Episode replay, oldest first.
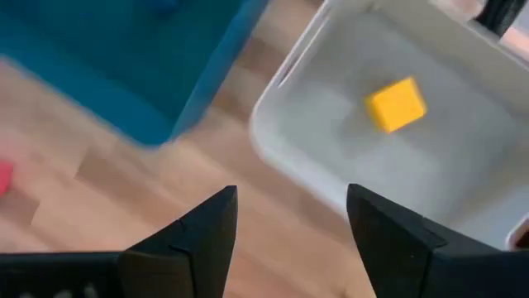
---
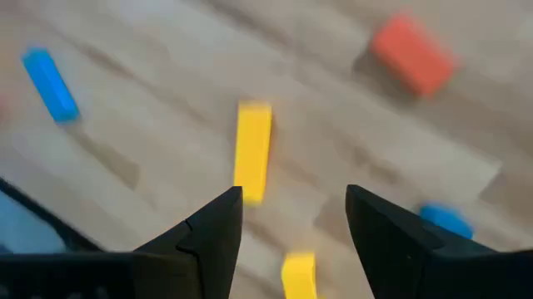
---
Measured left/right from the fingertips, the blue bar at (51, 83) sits 10.2 inches left.
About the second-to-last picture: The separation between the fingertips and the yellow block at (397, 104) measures 5.2 inches.
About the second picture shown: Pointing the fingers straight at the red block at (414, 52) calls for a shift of 3.8 inches right and 2.1 inches up.
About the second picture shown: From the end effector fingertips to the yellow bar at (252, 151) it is 5.8 inches.
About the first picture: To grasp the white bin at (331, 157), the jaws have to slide right.
